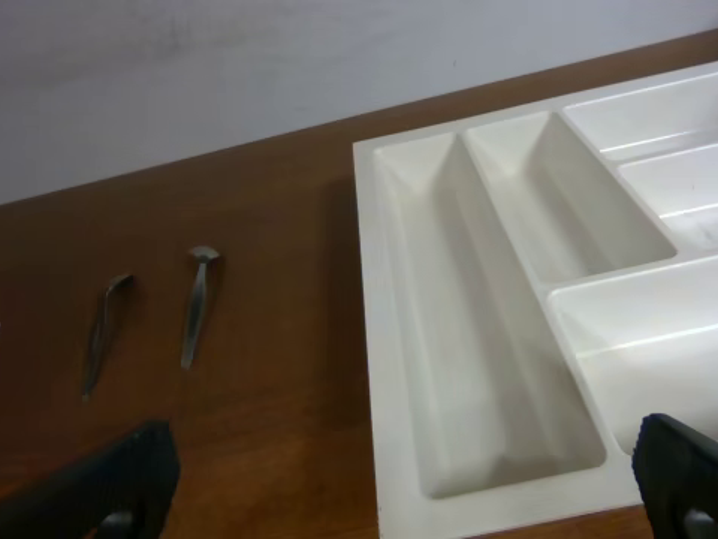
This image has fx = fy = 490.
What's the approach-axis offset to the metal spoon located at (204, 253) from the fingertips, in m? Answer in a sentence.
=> Projected onto the approach axis, the distance from the fingertips to the metal spoon located at (204, 253) comes to 0.317 m.
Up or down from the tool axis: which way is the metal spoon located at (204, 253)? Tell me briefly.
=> Move down.
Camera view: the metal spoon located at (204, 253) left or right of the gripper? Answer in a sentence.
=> In the photo, the metal spoon located at (204, 253) is found to the left of the gripper.
